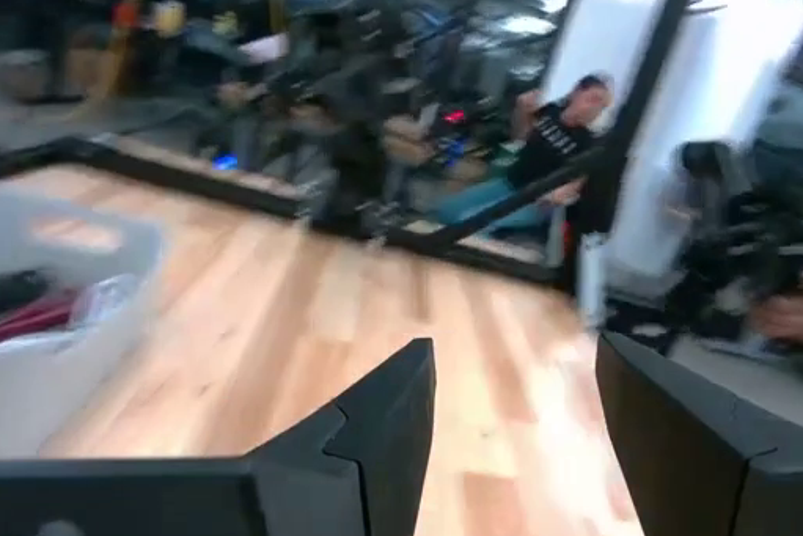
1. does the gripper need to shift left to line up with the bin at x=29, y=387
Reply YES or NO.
YES
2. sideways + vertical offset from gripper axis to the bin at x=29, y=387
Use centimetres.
left by 21.8 centimetres, down by 7.8 centimetres
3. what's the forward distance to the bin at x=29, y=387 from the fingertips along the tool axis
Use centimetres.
10.7 centimetres
